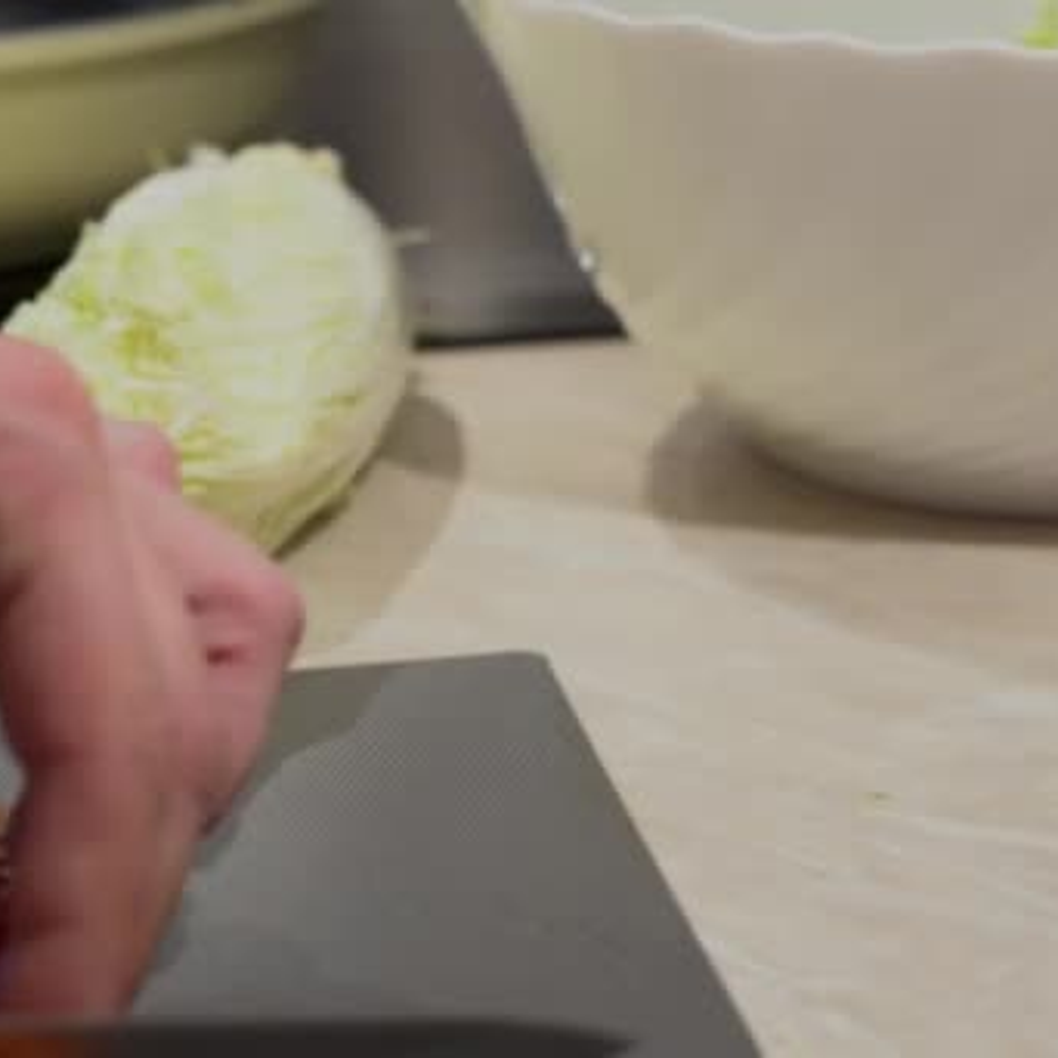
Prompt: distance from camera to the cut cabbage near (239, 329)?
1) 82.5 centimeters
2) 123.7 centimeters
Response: 1

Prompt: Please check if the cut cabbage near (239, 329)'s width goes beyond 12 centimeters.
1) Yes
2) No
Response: 2

